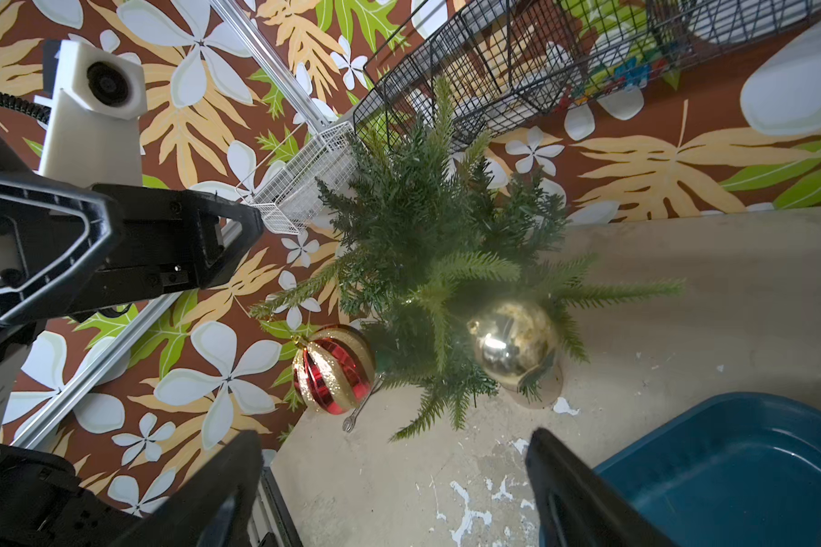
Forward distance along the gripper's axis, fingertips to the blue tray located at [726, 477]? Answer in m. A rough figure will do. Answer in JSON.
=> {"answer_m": 0.11}
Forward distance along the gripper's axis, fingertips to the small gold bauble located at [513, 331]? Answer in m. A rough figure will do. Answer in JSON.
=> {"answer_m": 0.15}
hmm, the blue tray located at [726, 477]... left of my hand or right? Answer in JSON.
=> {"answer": "right"}
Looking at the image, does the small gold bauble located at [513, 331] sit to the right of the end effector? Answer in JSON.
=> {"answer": true}
